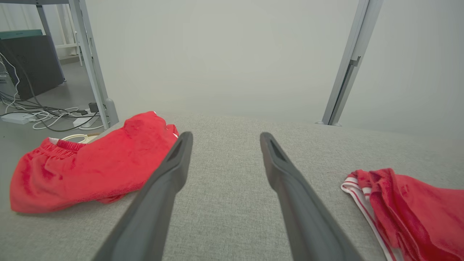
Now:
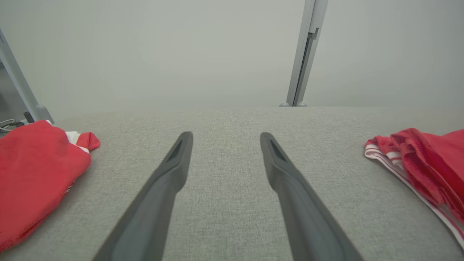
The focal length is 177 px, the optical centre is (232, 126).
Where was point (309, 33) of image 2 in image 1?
[351, 60]
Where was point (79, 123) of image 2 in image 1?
hidden
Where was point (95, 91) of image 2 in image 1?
[156, 92]
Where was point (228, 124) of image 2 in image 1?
[276, 132]
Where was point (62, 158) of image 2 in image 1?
[166, 139]
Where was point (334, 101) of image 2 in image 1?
[369, 126]
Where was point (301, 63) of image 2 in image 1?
[340, 87]
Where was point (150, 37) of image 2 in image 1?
[210, 54]
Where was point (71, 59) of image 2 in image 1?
[143, 65]
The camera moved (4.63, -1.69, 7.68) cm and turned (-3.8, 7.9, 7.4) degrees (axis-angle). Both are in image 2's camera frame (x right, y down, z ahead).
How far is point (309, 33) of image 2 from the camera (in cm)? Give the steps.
Match in image 1: (351, 60)
Lens distortion: small
Corrected for the turn = (351, 60) rotated by (3.8, -7.9, -7.4) degrees = (312, 39)
Disparity in y = 39 - 33 = 6 px, too small to triangulate
Depth by eye ≈ 57.4 cm
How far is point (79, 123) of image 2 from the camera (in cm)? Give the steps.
Match in image 1: hidden, so can't triangulate
Depth by eye ≈ 33.4 cm
